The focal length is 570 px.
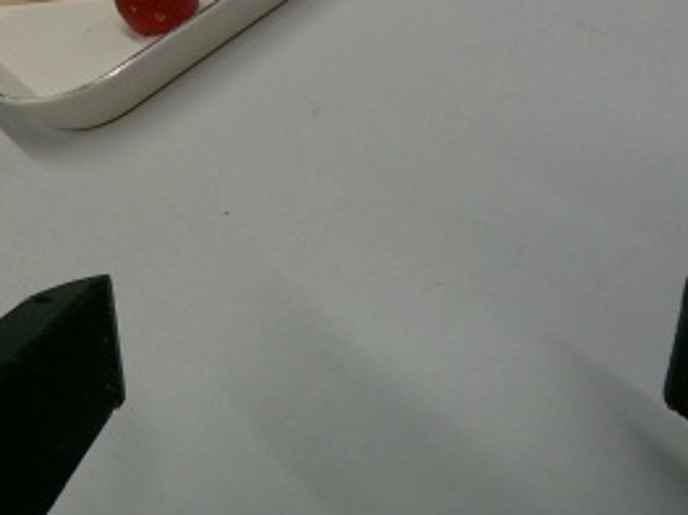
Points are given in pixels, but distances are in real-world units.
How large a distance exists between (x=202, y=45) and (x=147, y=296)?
9.6 centimetres

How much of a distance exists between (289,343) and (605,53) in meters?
0.125

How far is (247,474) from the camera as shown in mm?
114

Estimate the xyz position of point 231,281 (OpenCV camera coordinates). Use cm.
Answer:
(-2.8, 0.6, 14.2)

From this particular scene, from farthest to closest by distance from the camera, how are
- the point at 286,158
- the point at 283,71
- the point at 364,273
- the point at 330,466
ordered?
the point at 283,71
the point at 286,158
the point at 364,273
the point at 330,466

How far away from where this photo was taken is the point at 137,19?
202 mm

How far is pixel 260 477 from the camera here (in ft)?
0.370

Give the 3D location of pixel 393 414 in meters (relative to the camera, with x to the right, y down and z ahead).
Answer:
(0.010, 0.032, 0.116)

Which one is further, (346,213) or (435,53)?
(435,53)

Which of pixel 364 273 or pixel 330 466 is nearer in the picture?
pixel 330 466

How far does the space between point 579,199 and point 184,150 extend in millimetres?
113

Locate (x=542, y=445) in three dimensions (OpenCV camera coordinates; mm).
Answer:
(37, 36, 108)

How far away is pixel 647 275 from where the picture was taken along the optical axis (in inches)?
4.88

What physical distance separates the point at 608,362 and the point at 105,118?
0.162 m

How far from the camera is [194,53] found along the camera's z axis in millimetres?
192

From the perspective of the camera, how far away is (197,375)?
0.128m

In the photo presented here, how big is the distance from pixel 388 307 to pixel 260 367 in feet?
0.104

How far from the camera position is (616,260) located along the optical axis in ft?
0.418

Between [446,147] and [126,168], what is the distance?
0.315 feet

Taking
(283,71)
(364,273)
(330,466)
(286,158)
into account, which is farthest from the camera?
(283,71)

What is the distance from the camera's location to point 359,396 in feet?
0.392

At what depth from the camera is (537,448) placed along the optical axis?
0.353 feet
